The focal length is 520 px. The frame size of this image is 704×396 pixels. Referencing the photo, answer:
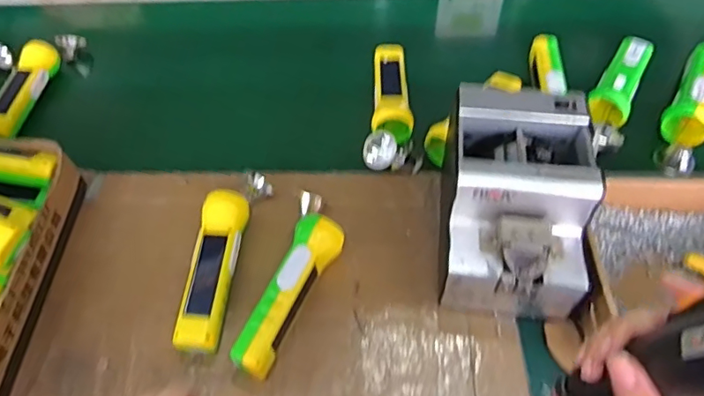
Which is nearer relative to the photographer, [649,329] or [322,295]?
[649,329]

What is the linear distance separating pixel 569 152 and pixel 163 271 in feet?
1.476

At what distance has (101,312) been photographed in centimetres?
55.4

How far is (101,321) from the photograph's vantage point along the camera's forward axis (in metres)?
0.548

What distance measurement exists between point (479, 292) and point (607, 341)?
21.2cm

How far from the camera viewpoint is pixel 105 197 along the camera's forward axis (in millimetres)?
628

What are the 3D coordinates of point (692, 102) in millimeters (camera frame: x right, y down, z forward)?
(416, -118, 652)

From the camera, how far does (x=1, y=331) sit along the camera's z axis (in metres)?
0.482

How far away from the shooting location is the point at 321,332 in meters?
0.537

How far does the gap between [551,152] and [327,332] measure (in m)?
0.294

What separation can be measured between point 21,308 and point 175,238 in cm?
16.4

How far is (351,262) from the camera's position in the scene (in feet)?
1.898

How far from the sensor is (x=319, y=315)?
545mm

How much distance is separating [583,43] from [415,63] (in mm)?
350

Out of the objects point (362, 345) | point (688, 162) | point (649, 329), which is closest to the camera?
point (649, 329)

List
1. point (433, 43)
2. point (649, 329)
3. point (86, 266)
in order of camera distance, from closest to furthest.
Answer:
point (649, 329) → point (86, 266) → point (433, 43)

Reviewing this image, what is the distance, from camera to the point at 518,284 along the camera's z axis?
490 mm

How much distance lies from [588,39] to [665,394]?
0.947 meters

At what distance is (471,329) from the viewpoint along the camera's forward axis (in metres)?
0.534

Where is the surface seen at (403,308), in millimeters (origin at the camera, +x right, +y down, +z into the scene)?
(52, 113, 554)

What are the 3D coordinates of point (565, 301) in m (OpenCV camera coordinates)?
(0.206, 0.099, 0.528)

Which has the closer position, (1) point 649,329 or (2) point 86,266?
(1) point 649,329

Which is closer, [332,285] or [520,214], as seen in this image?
[520,214]
